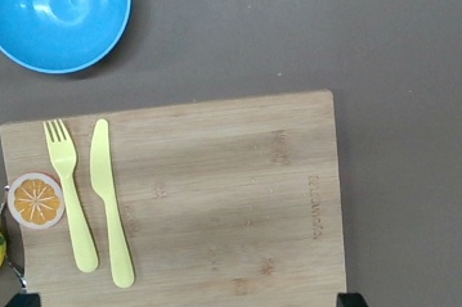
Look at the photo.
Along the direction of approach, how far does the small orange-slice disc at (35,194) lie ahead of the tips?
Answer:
Around 13 in forward.
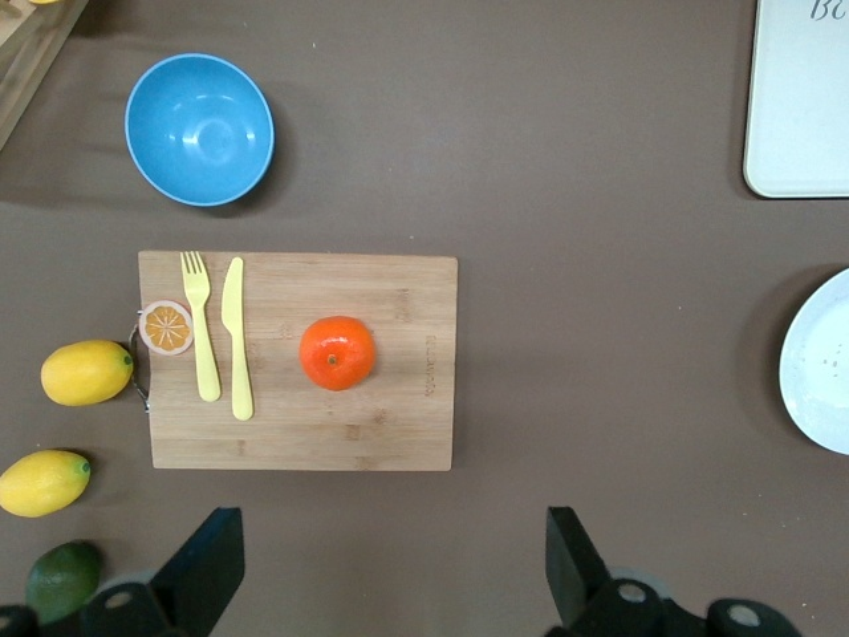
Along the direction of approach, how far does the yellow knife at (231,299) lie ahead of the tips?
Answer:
Around 15 in forward.
